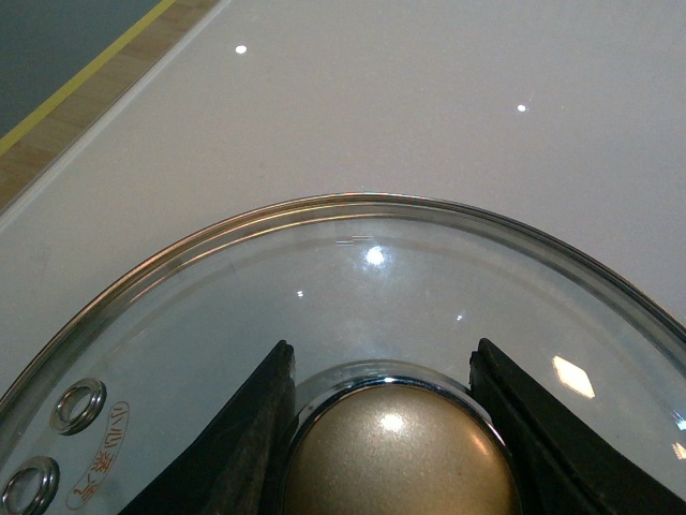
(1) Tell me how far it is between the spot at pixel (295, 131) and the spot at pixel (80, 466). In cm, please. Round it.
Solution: 18
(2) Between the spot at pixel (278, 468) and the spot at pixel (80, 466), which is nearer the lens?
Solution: spot at pixel (278, 468)
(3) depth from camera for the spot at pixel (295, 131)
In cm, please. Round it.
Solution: 24
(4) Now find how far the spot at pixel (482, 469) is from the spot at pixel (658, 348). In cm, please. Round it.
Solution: 12
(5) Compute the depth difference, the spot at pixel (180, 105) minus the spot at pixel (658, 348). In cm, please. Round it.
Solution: 9
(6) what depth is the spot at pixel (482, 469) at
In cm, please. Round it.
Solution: 7
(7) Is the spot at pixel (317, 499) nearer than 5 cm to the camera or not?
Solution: No
